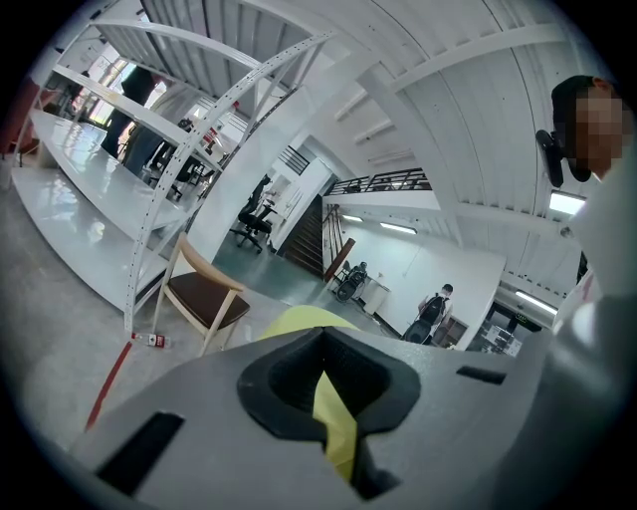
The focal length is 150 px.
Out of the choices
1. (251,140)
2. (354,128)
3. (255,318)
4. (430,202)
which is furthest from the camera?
(354,128)

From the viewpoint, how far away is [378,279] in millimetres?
3958

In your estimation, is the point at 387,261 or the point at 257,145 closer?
the point at 257,145

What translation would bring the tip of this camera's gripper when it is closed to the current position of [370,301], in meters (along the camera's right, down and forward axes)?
(1.180, 1.118, 3.228)

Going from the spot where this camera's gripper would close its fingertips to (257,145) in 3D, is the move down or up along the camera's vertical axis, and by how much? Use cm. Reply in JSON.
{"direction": "up", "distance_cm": 75.0}

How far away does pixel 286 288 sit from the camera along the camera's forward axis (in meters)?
1.947

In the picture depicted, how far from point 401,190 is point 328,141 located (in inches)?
207.30

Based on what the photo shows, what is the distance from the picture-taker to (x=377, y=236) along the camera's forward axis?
4.762 metres

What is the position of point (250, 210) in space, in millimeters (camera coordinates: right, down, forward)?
(-1055, -621, 2089)

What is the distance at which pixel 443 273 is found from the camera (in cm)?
273.8

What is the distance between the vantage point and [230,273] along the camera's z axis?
1.377 m

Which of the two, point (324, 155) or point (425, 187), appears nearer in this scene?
point (425, 187)

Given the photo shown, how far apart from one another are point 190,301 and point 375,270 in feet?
13.964

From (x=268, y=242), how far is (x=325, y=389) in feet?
11.144

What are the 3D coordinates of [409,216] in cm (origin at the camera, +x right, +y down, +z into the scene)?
(232.0, -91.8, 350.9)

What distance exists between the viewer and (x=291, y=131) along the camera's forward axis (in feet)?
2.834

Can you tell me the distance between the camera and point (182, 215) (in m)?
0.742

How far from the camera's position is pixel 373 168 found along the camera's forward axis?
7.615 m

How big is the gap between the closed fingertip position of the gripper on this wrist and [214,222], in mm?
1064

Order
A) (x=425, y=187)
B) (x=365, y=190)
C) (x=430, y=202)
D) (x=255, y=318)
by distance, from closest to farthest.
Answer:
(x=255, y=318) < (x=430, y=202) < (x=425, y=187) < (x=365, y=190)

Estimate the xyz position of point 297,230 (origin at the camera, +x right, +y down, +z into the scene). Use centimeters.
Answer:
(-49.5, -45.1, 312.0)

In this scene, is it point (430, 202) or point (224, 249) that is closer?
point (224, 249)

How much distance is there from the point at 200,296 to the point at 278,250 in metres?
2.451

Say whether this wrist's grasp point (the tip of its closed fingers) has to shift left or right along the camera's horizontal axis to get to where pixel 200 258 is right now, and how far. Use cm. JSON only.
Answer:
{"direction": "left", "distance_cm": 43.9}

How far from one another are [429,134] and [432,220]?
2.168m

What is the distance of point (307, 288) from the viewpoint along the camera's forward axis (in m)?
2.467

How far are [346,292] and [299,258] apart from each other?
140.4 cm
